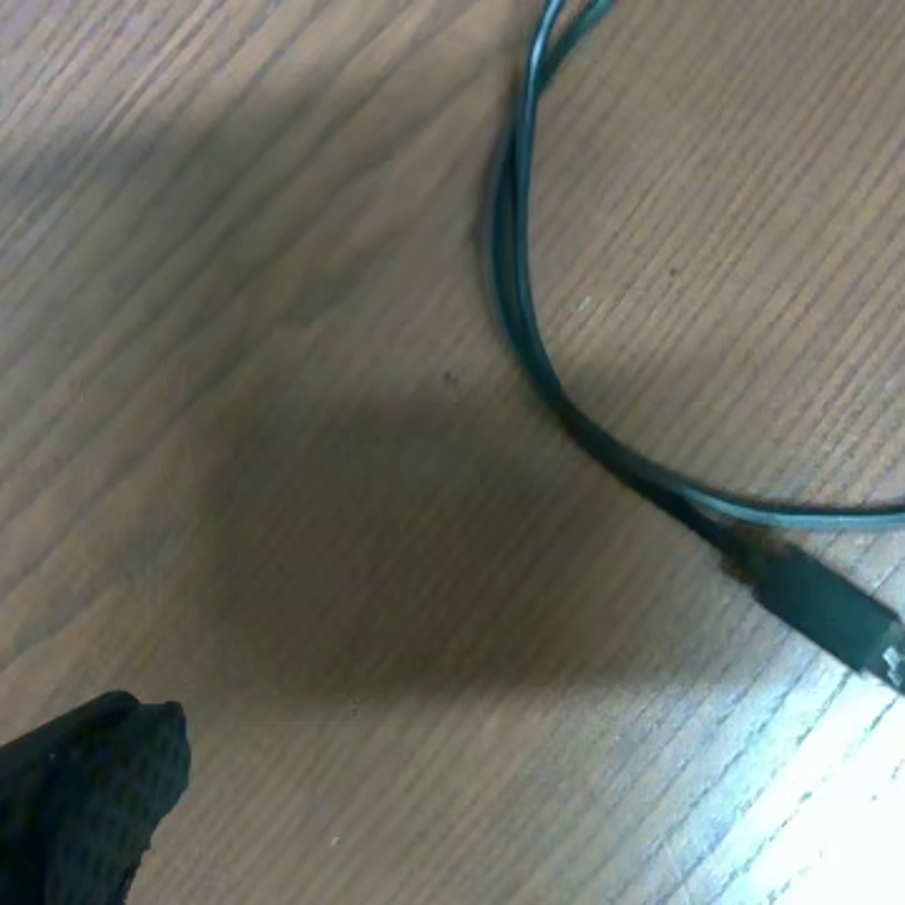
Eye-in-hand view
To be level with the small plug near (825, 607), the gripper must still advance 8.3 centimetres.
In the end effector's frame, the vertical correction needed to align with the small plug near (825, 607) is 4.3 centimetres down.
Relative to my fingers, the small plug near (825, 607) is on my right.
